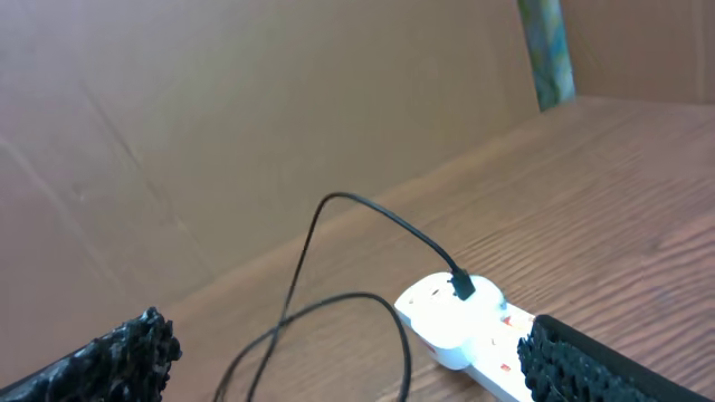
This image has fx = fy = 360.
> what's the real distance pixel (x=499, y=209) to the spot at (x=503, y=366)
9.6 in
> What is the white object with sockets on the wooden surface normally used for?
Supplying power to electrical devices
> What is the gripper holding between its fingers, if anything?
Nothing
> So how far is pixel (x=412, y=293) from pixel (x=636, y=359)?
6.7 in
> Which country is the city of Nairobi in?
Kenya
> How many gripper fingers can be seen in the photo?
Two
